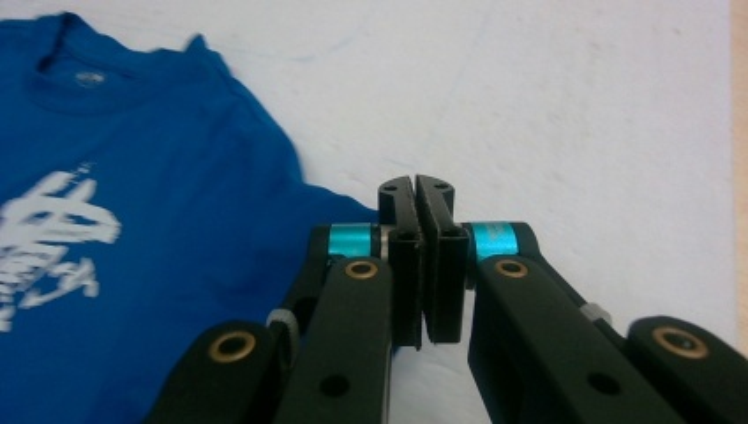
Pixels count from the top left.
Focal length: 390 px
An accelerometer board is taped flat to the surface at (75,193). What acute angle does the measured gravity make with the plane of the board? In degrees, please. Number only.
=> 90
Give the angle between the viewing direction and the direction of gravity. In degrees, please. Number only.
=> 34
